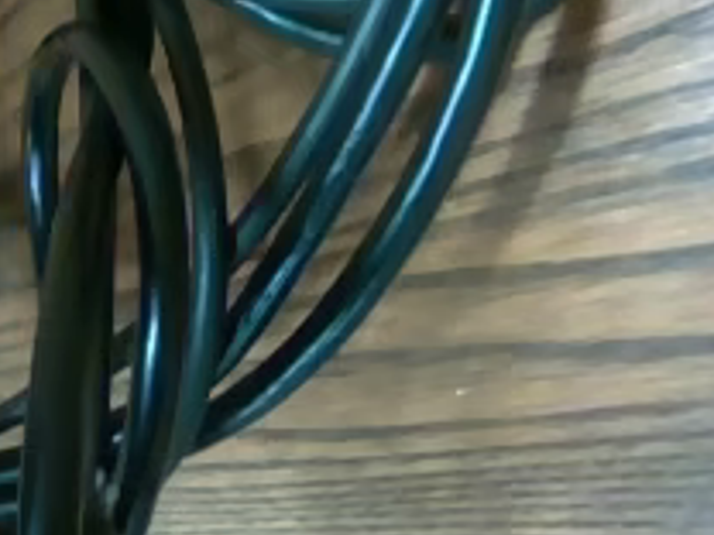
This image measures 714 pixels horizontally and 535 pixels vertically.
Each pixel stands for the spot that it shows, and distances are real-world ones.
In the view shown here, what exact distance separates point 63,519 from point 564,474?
71 millimetres

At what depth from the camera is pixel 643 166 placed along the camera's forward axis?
0.128 meters

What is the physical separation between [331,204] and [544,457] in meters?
0.044

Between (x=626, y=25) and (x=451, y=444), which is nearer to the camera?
(x=626, y=25)

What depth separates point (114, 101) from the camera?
12.0 centimetres

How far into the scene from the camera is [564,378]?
0.140m

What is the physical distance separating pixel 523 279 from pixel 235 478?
0.063 m

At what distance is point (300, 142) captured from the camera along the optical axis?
0.404 ft

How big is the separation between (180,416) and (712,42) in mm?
67

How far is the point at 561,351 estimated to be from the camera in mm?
139

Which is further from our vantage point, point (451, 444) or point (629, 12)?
point (451, 444)

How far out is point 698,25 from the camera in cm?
12.1

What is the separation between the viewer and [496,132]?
136 millimetres

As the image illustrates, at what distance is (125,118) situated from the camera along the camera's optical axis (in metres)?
0.120

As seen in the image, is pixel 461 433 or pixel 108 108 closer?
pixel 108 108

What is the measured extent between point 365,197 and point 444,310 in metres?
0.017

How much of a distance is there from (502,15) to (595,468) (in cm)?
5.6

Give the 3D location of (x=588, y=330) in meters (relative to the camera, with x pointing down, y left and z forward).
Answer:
(0.007, -0.025, 0.137)

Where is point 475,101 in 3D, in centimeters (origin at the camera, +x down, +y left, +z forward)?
(-1.6, -1.1, 11.8)

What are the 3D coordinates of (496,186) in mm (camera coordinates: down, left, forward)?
(-9, -15, 138)

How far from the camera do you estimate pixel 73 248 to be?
11.0cm
